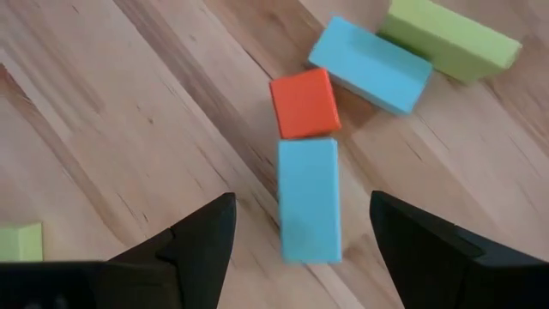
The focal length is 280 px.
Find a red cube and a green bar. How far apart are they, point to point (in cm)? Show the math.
Red cube: at (302, 102), depth ≈ 13.9 cm
Green bar: at (450, 34), depth ≈ 12.9 cm
Offset in the image plane ≈ 7.5 cm
Depth offset = 13.9 - 12.9 = 1.0 cm
Total distance = √(offset in the image plane² + depth offset²) = √(7.5² + 1.0²) = 7.6 cm
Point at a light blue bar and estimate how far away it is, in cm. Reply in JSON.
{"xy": [310, 210], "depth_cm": 13.4}
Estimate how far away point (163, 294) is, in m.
0.055
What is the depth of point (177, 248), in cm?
6.4
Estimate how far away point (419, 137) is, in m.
0.158
